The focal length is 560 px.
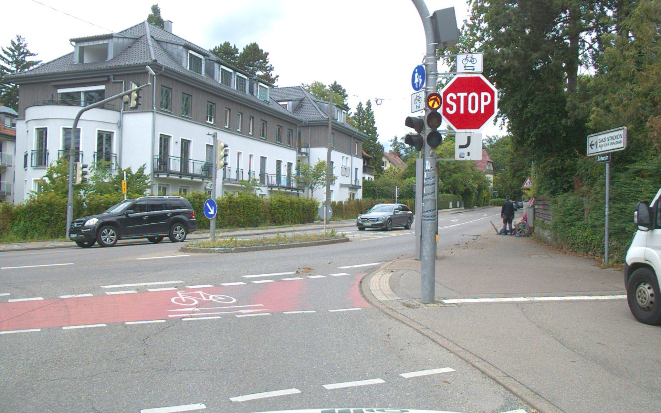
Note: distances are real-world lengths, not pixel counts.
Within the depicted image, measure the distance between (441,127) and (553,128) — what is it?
12252mm

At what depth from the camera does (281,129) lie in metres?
51.5

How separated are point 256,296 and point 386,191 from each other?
56.5m

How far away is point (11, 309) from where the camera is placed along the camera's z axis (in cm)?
781

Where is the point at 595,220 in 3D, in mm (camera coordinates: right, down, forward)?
(7041, 456, 15092)

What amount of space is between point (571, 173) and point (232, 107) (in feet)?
99.3

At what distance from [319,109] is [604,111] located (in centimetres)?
4808

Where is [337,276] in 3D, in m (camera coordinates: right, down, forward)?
(0.03, 1.51, 12.02)

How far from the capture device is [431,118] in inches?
343

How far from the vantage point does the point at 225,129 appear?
4263 centimetres

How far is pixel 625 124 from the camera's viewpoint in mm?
13510

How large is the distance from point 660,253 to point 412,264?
284 inches

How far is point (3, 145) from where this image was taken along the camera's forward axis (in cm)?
5696

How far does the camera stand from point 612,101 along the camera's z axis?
13385 mm

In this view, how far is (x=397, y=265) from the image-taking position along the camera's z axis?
536 inches

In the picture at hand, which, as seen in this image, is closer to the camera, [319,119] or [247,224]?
[247,224]

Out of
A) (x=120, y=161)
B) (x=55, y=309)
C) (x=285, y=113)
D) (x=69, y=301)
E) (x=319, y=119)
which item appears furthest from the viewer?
(x=319, y=119)

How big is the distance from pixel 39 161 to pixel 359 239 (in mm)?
23155

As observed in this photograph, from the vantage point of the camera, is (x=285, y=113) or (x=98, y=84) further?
(x=285, y=113)

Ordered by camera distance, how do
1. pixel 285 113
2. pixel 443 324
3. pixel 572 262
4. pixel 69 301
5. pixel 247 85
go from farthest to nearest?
pixel 285 113, pixel 247 85, pixel 572 262, pixel 69 301, pixel 443 324

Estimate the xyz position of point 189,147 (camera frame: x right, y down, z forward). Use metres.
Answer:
(-10.26, -3.71, 38.88)

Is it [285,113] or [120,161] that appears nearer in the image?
[120,161]

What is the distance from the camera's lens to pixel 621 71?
13.3 metres
